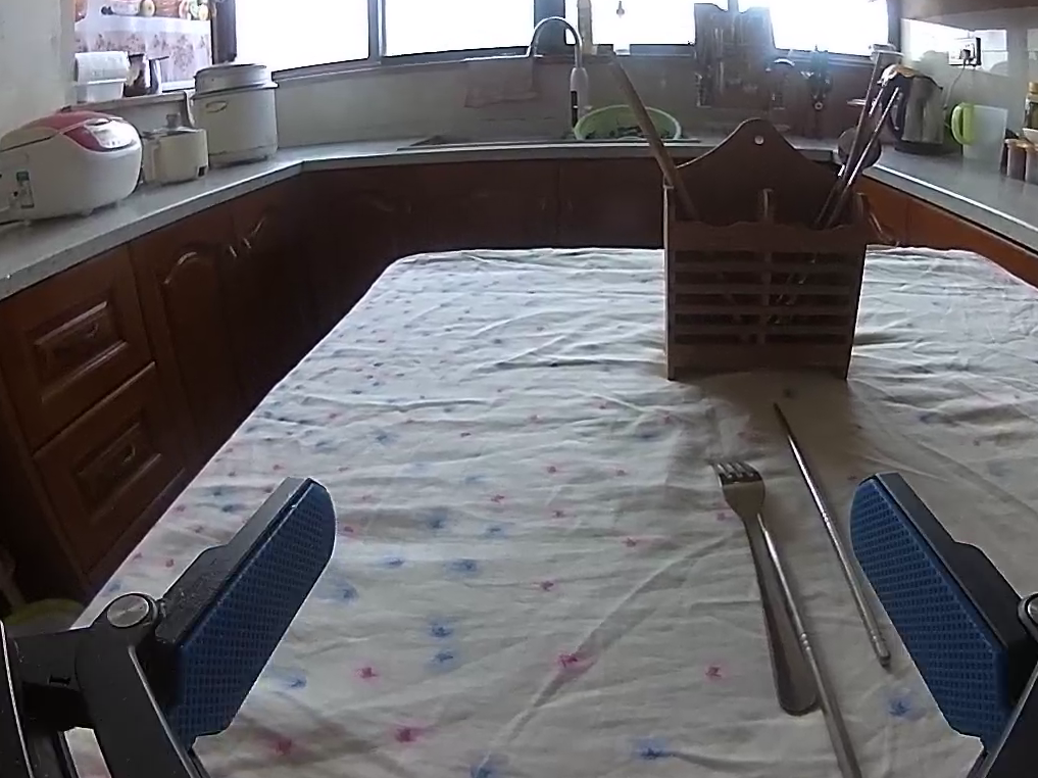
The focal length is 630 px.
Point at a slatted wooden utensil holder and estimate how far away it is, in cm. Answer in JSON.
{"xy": [767, 293], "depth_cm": 43.4}
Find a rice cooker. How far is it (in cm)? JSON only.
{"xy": [234, 95], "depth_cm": 153.5}
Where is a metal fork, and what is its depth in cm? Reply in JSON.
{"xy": [744, 486], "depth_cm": 31.8}
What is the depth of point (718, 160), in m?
0.47
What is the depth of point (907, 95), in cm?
152.5
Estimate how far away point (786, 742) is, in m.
0.17
